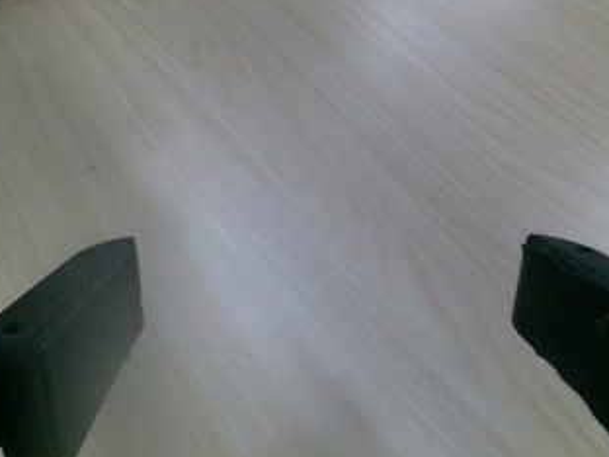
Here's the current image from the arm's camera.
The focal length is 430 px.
Operator: Find the distance between the surface at (502, 295) and the camera. (Unit: centimeters)
Robot: 20.9 cm
Operator: i need the depth for the surface at (284, 288)
(Unit: centimeters)
Robot: 20.3 cm
Operator: What's the distance between the surface at (608, 161) and the surface at (397, 225) in centimeters?
Robot: 13.9 cm
Operator: I want to know how far the surface at (608, 161) is from the camera. (Unit: centimeters)
Robot: 25.4 cm
